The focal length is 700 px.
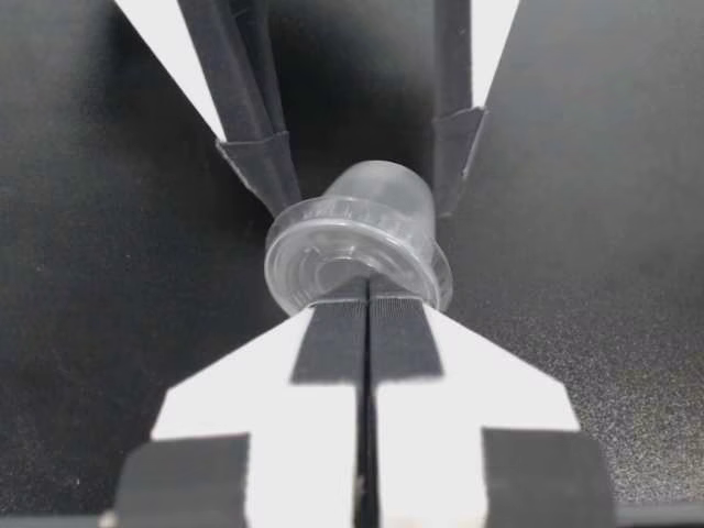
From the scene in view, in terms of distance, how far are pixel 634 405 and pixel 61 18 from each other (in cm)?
19.0

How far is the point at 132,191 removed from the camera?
0.599 ft

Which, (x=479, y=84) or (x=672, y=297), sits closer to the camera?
(x=479, y=84)

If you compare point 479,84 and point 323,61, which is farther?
point 323,61

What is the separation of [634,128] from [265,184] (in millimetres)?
122

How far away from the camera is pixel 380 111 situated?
203 millimetres

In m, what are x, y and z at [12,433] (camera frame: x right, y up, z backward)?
(-0.082, -0.039, -0.158)

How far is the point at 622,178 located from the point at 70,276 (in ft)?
0.51

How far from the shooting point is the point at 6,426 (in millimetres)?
159

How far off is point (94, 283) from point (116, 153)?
0.04m

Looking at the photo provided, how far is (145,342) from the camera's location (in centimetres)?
17.0

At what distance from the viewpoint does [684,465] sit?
182 millimetres

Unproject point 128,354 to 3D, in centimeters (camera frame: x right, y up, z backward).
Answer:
(-5.9, -2.3, -16.8)

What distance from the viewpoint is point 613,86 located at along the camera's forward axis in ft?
0.72

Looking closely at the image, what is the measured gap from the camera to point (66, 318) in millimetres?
169

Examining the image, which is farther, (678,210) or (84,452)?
(678,210)

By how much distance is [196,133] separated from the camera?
0.627 feet

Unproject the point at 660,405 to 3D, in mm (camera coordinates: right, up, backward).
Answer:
(76, -39, -186)

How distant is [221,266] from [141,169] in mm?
34

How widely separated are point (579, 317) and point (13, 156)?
15.5 centimetres

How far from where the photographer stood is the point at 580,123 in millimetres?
213
